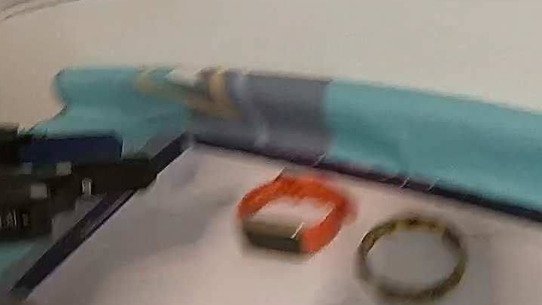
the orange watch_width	72 mm.
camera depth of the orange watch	265 mm.
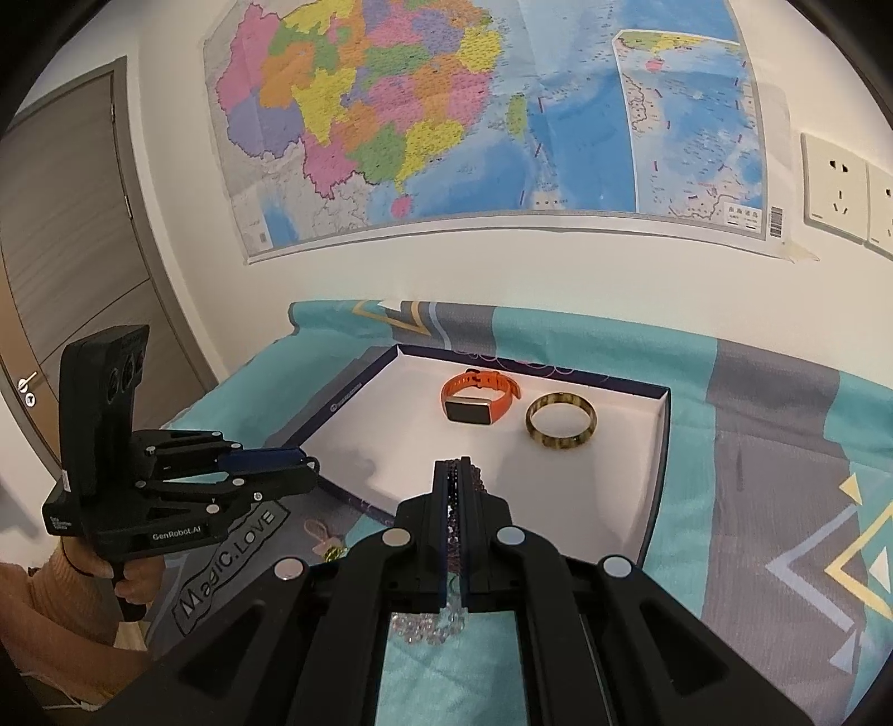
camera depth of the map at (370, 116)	322 mm.
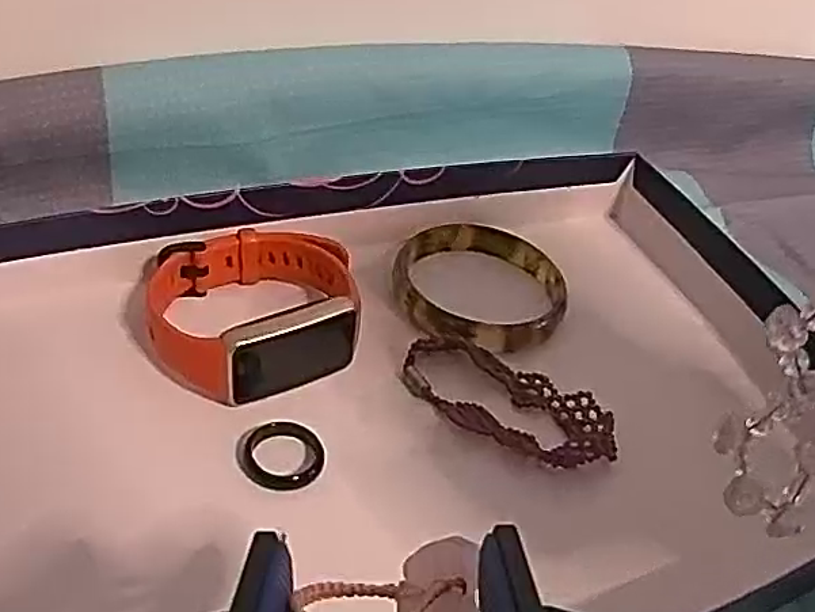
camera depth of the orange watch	234 mm.
